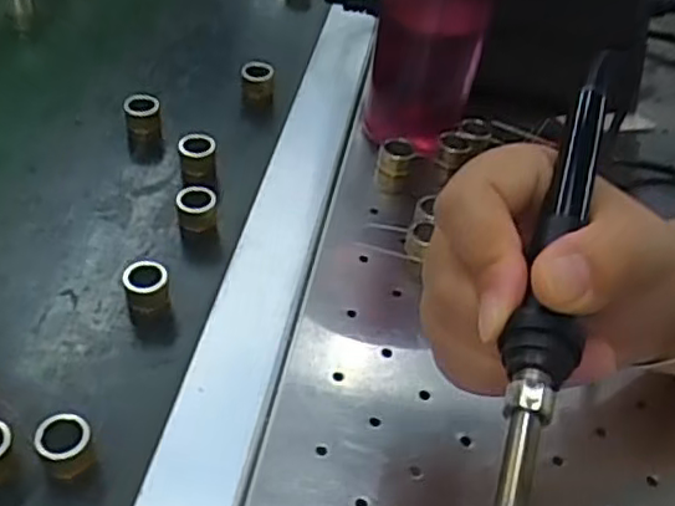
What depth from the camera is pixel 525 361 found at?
8.16 inches

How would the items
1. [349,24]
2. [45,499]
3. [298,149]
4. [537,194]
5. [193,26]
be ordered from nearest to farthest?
[537,194]
[45,499]
[298,149]
[349,24]
[193,26]

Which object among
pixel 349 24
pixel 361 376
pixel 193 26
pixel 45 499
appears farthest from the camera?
pixel 193 26

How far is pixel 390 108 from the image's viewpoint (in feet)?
1.733

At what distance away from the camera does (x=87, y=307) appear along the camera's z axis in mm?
367

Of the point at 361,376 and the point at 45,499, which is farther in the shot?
the point at 361,376

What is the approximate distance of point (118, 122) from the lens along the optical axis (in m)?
0.485

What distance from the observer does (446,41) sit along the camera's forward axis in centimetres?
47.8

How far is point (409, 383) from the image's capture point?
13.72 inches

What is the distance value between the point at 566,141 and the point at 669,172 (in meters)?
0.287

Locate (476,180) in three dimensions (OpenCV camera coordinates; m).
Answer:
(0.043, -0.022, 0.239)

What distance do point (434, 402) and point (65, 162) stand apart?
25.9cm

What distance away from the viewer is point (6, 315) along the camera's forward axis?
0.360 metres

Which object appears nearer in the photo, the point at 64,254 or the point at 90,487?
the point at 90,487

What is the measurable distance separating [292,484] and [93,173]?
230 mm

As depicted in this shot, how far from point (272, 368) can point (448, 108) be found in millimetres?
262

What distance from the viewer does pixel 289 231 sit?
0.423 meters

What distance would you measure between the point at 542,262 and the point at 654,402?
0.588 feet

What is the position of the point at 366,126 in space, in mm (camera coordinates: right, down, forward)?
(19, -84, 518)

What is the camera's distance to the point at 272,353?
0.352 m

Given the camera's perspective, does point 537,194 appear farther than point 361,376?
No

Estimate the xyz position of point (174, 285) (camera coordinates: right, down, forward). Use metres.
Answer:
(-0.082, 0.016, 0.387)

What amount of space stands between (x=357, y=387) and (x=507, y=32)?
0.271 meters
